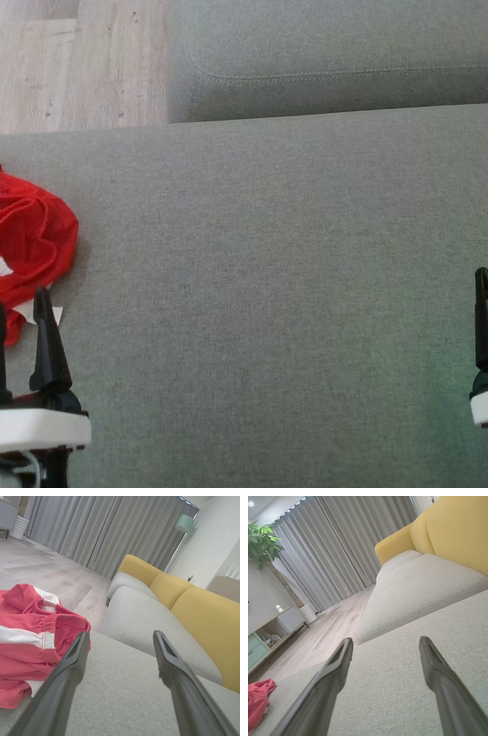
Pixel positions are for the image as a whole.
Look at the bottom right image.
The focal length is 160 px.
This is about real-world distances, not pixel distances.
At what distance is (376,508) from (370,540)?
0.549 meters

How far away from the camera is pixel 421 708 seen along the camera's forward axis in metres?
0.193

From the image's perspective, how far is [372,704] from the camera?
24.0 centimetres

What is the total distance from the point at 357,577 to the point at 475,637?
364.7 cm

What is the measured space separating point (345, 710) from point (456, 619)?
0.270m

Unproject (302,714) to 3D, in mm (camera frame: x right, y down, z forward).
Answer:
(-24, 36, 60)

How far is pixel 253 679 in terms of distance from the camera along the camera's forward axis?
85.29 inches

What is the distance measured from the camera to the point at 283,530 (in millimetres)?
3644

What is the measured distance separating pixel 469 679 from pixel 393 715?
0.359ft

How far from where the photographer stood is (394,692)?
0.779 feet

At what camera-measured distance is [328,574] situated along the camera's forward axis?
3.835 m

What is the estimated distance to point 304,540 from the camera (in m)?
3.657

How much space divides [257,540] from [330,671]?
11.543 feet

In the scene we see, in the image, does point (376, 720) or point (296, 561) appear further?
point (296, 561)

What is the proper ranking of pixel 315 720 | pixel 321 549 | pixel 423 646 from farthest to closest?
pixel 321 549 → pixel 423 646 → pixel 315 720

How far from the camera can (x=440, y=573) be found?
71.3 cm

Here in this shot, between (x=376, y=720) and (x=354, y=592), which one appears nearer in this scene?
(x=376, y=720)

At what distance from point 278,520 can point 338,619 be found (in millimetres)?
2607

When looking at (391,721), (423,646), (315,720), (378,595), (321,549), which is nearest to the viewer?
(315,720)

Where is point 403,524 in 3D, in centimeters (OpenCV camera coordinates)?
(69.9, -176.9, 325.7)

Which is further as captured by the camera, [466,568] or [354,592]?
[354,592]

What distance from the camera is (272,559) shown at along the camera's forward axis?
124.27 inches

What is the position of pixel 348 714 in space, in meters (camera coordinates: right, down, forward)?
(-0.030, 0.154, 0.248)
